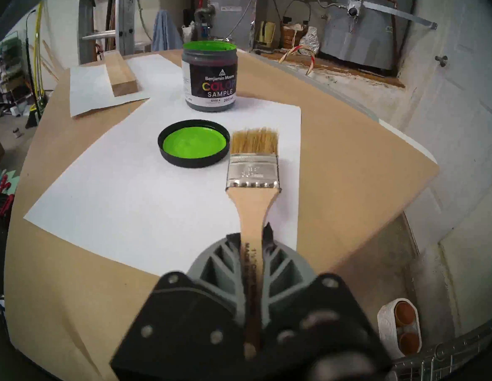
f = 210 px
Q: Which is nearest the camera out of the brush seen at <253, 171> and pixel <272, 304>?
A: pixel <272, 304>
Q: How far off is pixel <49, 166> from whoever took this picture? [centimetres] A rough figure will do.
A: 18 centimetres
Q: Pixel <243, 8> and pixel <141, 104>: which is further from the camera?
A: pixel <243, 8>
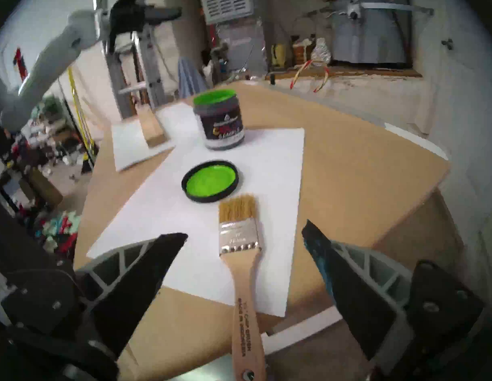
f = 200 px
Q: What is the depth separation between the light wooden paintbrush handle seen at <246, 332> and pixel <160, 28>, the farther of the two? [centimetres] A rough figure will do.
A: 116 centimetres
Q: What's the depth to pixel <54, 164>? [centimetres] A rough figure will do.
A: 266 centimetres
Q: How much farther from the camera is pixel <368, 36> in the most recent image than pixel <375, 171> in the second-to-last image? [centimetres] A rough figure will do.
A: 85 centimetres
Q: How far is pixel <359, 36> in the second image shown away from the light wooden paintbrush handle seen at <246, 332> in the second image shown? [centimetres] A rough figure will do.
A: 165 centimetres
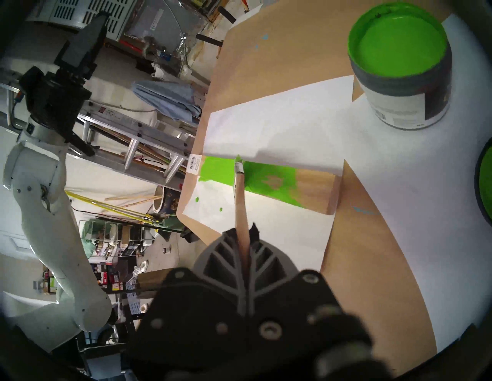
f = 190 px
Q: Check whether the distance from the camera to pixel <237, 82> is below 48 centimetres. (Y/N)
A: Y
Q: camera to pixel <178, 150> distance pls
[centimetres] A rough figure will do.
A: 123 centimetres
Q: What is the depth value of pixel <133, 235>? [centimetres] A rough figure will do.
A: 269 centimetres
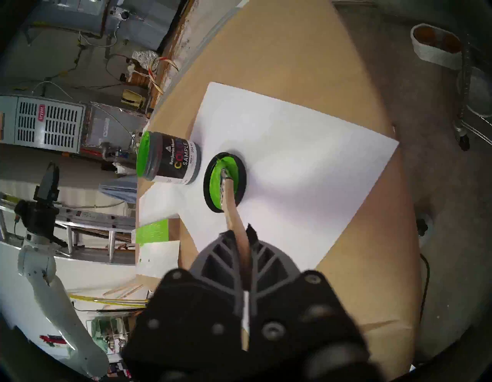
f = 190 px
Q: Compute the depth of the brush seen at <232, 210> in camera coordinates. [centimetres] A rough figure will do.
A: 13 centimetres
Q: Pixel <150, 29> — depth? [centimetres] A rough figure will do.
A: 111 centimetres
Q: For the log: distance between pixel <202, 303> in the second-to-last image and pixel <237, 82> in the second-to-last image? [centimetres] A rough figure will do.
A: 36 centimetres
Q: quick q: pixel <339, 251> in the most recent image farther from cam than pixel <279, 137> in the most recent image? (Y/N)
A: N
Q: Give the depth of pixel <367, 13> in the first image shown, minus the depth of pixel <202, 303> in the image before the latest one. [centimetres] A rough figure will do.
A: 96 centimetres
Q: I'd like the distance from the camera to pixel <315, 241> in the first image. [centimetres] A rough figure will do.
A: 15 centimetres
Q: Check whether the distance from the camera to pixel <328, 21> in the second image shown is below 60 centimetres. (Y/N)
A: N
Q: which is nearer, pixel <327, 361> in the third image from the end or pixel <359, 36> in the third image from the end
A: pixel <327, 361> in the third image from the end
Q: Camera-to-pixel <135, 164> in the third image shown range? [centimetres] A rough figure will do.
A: 137 centimetres
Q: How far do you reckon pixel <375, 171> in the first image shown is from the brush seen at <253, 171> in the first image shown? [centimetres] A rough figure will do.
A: 16 centimetres
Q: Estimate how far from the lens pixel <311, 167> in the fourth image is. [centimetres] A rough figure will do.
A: 15 centimetres
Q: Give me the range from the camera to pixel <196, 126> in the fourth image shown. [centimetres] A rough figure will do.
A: 31 centimetres
